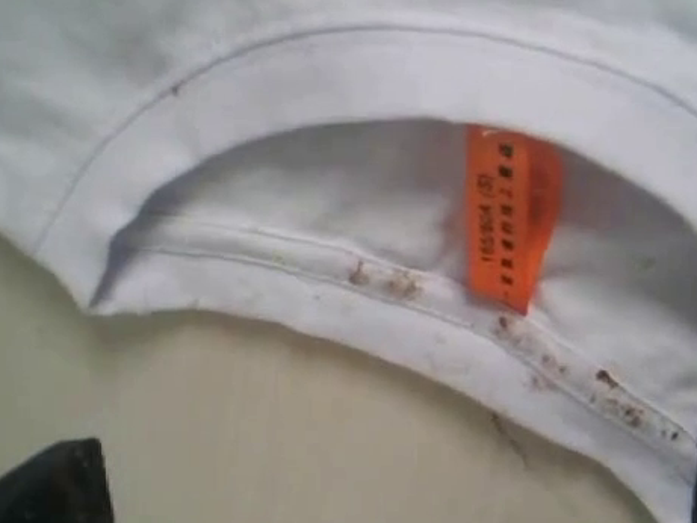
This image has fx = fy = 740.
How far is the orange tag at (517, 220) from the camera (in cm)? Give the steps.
Real span ≈ 2.1 cm
Endpoints: (464, 219), (555, 222)
Apparent span = √((555 - 464)² + (222 - 219)²) = 91 px
Distance from the camera = focal length × real span / apparent span = 740 × 2.1 / 91 = 17.1 cm
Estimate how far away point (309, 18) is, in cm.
16.6
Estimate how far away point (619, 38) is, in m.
0.16
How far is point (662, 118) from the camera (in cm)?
15.1
